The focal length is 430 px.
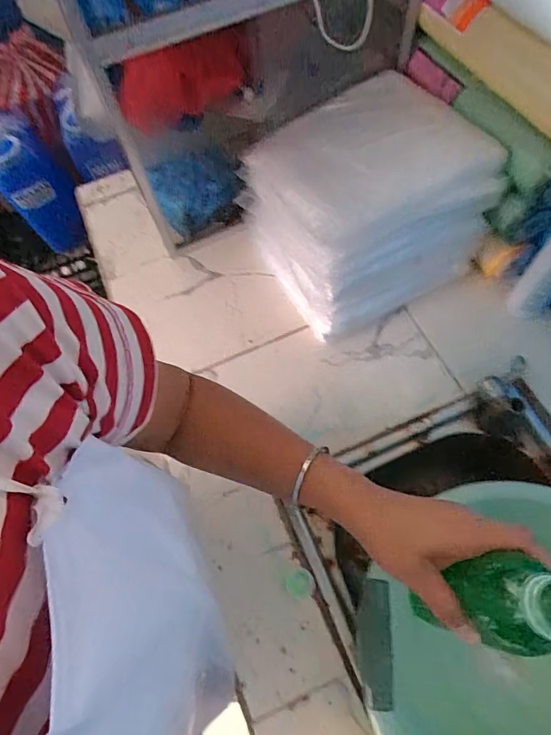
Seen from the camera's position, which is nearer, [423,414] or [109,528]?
[109,528]

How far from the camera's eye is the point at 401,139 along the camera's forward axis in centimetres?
53.0

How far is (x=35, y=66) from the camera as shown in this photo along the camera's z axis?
5.006 feet

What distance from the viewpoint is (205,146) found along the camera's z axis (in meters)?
0.619

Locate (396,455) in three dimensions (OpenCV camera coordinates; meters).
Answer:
(0.158, 0.115, 0.560)

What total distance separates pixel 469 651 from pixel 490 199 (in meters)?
0.579

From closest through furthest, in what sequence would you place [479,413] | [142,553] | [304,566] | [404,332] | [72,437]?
[72,437]
[142,553]
[304,566]
[479,413]
[404,332]

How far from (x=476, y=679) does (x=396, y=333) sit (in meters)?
0.454

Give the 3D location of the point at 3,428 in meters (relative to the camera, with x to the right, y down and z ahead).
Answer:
(-0.123, 0.028, 0.193)

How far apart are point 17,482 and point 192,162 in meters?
0.586

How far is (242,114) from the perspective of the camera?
2.061ft

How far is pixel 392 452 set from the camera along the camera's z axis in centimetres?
55.9

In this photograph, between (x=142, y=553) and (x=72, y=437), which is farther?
(x=142, y=553)

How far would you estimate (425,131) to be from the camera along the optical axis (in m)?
0.538

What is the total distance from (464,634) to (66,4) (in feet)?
2.589

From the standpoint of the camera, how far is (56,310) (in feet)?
0.762

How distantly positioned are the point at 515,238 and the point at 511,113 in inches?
6.06

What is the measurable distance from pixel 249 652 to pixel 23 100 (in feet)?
6.378

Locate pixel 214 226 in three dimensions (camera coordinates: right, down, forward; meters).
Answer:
(-0.101, -0.236, 0.717)

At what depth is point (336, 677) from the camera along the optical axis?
0.449 m

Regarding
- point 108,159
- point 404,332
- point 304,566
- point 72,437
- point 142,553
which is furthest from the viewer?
point 108,159

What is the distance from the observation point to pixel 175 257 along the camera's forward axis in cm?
69.3
